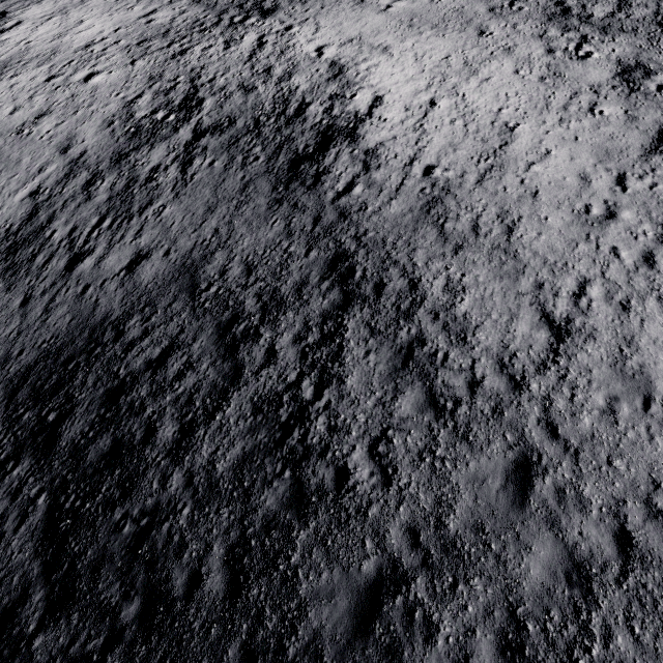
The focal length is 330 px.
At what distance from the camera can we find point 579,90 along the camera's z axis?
631 inches

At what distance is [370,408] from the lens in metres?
8.90

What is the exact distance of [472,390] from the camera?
8711 mm

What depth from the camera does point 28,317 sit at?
512 inches

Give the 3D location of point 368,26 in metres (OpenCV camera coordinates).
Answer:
(2.51, -20.82, 22.62)

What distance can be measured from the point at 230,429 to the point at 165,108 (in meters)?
19.3

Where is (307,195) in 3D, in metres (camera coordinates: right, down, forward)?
(-1.00, -5.60, 13.62)

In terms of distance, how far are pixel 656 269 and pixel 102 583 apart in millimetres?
17517

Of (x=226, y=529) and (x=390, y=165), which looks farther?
(x=390, y=165)

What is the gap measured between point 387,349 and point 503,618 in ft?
20.4

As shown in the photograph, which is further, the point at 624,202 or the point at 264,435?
the point at 624,202

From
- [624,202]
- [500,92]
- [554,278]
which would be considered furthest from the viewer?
[500,92]

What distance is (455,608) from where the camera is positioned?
259 inches

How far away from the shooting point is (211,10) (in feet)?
88.9

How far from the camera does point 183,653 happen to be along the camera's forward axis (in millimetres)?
7098

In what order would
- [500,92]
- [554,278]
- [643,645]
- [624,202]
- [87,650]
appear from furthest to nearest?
[500,92] → [624,202] → [554,278] → [87,650] → [643,645]

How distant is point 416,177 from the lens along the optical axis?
43.9ft

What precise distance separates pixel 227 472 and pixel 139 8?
4041cm

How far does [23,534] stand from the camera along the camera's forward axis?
30.1ft

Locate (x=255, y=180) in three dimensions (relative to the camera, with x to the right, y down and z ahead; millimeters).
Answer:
(-3356, -6643, 14609)

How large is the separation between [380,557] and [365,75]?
73.8 ft

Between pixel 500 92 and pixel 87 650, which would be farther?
pixel 500 92

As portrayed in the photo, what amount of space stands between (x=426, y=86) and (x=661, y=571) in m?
20.7
